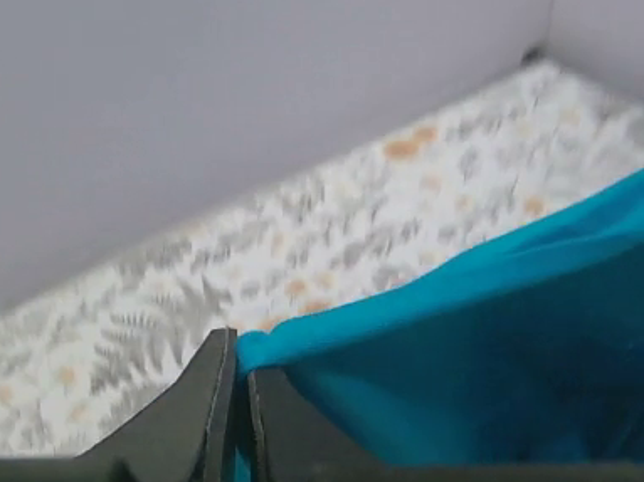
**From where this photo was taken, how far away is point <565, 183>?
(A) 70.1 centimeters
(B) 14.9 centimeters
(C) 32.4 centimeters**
(A)

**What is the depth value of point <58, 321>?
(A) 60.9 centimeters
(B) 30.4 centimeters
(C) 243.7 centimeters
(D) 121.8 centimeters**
(A)

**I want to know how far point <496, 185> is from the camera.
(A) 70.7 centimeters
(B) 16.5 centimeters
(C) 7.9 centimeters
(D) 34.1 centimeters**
(A)

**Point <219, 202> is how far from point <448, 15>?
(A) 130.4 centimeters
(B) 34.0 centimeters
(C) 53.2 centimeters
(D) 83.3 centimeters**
(B)

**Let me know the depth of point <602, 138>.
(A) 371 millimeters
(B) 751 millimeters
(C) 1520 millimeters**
(B)

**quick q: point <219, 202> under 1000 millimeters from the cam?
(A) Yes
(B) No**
(A)

